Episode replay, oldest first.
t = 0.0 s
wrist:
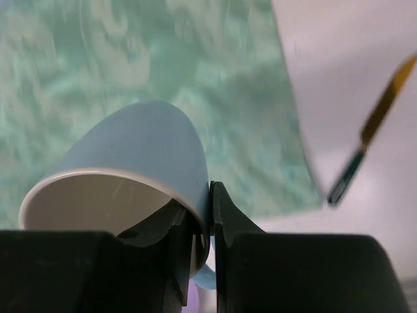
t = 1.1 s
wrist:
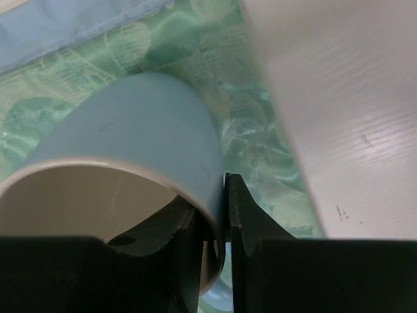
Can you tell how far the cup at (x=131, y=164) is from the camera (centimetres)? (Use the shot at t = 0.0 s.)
10.1 centimeters
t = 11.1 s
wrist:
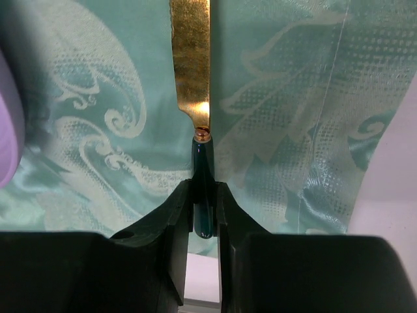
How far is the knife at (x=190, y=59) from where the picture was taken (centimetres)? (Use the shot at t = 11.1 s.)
10.2 centimeters
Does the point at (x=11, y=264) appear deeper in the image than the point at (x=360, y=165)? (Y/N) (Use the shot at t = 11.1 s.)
N
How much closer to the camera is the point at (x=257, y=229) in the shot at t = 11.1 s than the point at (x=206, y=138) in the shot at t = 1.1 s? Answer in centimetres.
5.5 centimeters
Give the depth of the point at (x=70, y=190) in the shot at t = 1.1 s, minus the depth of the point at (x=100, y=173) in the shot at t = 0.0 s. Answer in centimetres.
4.6 centimeters
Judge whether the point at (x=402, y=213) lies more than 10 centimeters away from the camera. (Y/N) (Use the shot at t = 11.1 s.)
Y
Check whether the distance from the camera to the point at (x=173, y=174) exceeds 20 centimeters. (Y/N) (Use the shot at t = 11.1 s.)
N
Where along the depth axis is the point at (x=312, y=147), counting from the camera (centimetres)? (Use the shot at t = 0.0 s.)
32.2 centimeters
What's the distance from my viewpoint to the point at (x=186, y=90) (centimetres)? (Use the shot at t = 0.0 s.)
33.1 centimeters
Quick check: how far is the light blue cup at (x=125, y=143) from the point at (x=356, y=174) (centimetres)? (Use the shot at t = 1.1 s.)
16.1 centimeters
